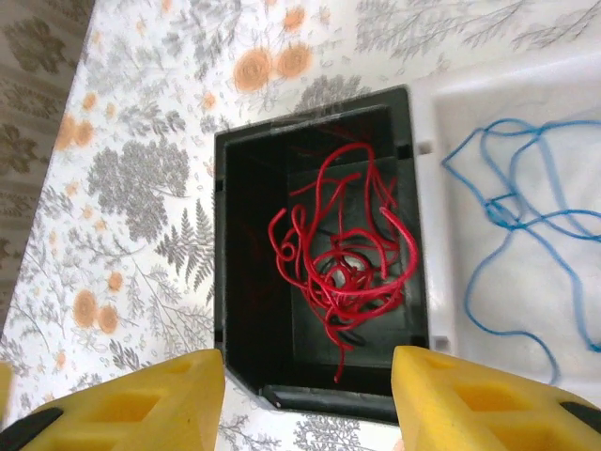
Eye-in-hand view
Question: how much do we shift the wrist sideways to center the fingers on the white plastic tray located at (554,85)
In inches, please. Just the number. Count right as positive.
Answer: 4.4

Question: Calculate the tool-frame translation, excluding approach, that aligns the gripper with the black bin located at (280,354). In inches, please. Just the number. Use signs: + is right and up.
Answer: (-0.6, -4.7)

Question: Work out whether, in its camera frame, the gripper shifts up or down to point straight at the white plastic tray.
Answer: up

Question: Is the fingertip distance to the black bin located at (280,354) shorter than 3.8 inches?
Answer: no

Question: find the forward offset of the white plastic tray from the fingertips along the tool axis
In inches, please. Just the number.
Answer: 4.0

